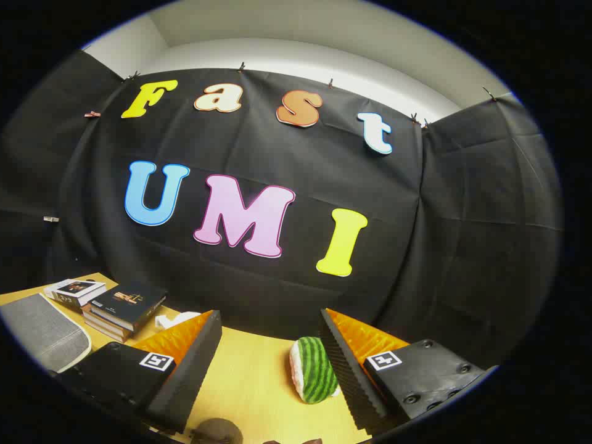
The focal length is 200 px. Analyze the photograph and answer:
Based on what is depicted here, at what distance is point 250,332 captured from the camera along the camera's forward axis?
0.735m

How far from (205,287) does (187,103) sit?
3.264ft

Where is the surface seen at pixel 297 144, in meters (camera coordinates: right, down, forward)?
(0.013, -0.370, 0.788)

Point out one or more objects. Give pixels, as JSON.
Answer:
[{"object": "grey fabric mat", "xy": [44, 330]}]

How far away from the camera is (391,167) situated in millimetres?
841

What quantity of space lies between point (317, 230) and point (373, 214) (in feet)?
0.867

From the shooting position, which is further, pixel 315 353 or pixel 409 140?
pixel 409 140

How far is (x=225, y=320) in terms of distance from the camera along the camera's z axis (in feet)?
2.367

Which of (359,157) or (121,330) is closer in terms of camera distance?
(121,330)

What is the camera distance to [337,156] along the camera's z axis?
0.811 metres

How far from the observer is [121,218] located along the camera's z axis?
2.186ft

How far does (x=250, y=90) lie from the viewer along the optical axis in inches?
29.83

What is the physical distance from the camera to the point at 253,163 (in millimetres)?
762

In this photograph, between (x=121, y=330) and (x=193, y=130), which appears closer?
(x=121, y=330)

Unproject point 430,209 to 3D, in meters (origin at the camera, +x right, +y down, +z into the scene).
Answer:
(0.629, -0.070, 0.790)

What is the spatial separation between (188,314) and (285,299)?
406mm

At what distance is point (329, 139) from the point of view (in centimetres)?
80.6

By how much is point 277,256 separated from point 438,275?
0.686 metres
